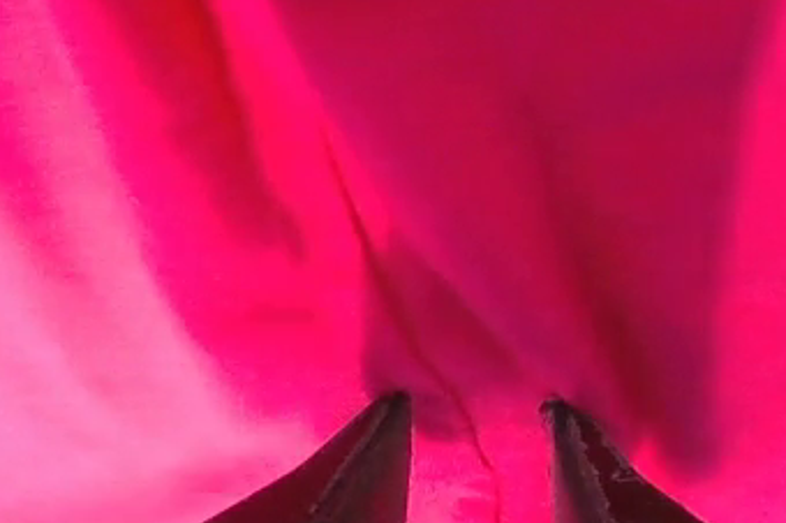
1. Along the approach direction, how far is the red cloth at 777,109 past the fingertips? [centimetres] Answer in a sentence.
It's 1.1 centimetres.
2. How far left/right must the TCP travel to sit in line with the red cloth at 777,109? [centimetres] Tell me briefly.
For the red cloth at 777,109: 3.9 centimetres to the right.
